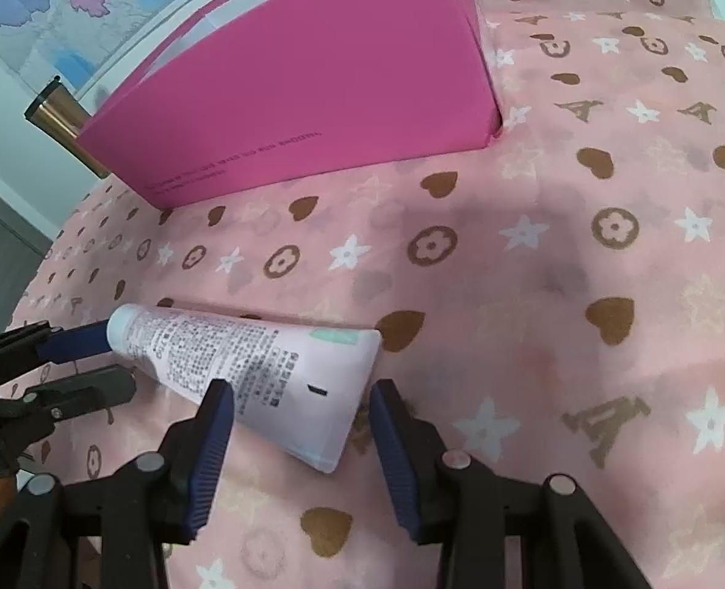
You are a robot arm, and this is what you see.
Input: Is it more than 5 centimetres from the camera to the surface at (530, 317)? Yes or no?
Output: Yes
